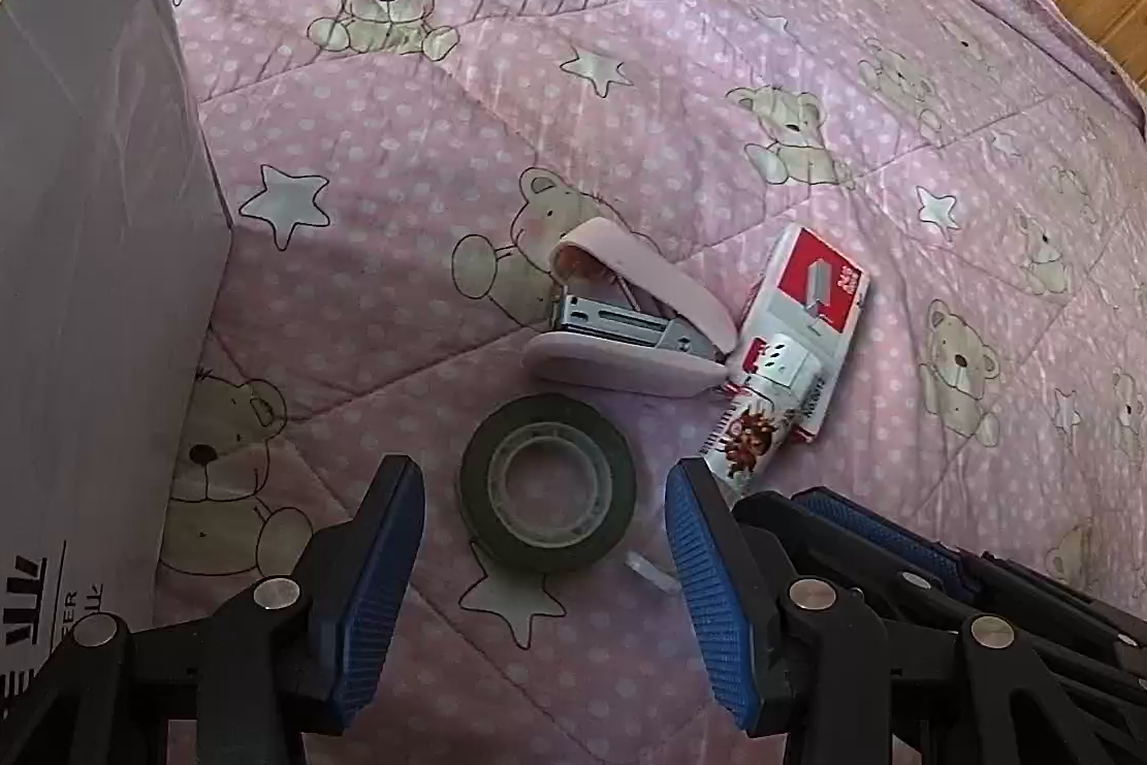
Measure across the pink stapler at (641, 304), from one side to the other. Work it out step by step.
Physical size ≈ 4.2 cm
Opposite edges: (617, 389), (657, 252)
Size in the image = √((657 − 617)² + (389 − 252)²) = 143 px
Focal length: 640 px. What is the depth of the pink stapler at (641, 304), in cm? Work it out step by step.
Depth = focal length × physical size ÷ size in the image = 640 × 4.2 ÷ 143 = 18.8 cm
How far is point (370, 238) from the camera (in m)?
0.188
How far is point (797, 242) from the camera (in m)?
0.209
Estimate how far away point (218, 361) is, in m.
0.162
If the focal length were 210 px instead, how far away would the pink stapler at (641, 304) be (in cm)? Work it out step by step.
Depth = focal length × physical size ÷ size in the image = 210 × 4.2 ÷ 143 = 6.2 cm
